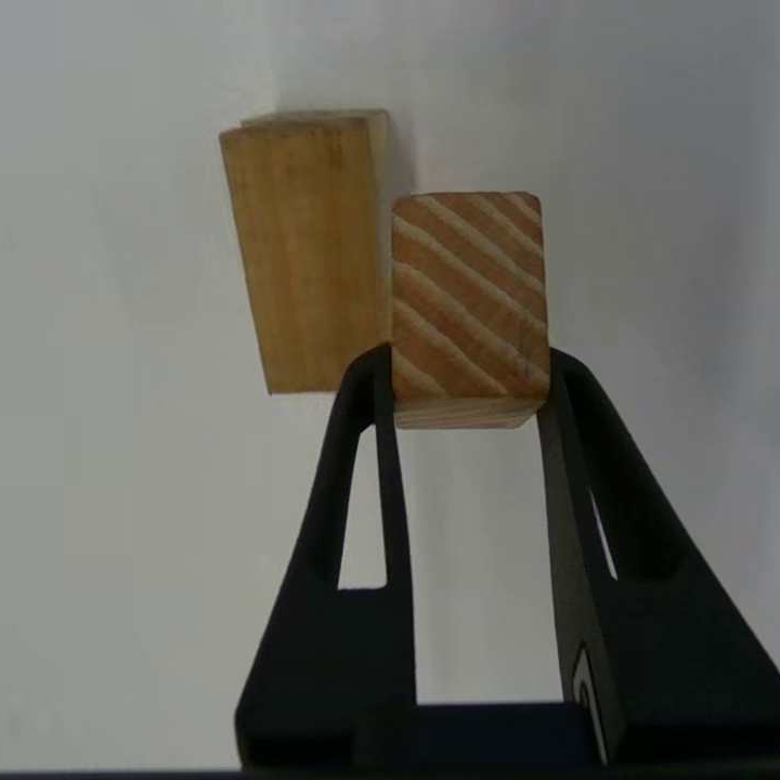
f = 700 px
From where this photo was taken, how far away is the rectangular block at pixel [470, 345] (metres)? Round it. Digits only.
0.11

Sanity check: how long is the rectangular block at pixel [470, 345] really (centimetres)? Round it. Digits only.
4

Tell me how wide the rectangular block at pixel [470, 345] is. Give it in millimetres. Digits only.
24

